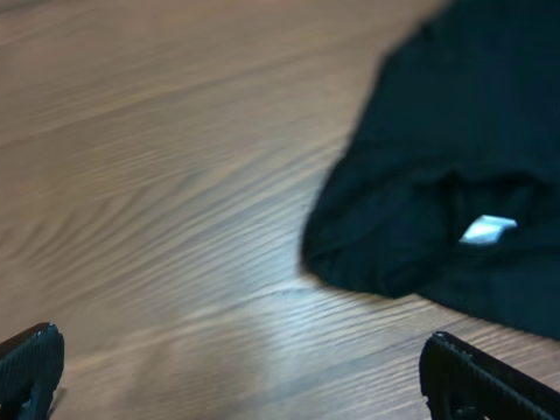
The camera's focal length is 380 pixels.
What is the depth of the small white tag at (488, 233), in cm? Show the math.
Actual size ≈ 2.4 cm
Endpoints: (488, 215), (488, 244)
Apparent size = 244 − 215 = 29 px
Depth = focal length × actual size / apparent size = 380 × 2.4 / 29 = 31.4 cm
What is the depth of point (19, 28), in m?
0.407
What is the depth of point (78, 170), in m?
0.349
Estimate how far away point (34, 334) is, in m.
0.084
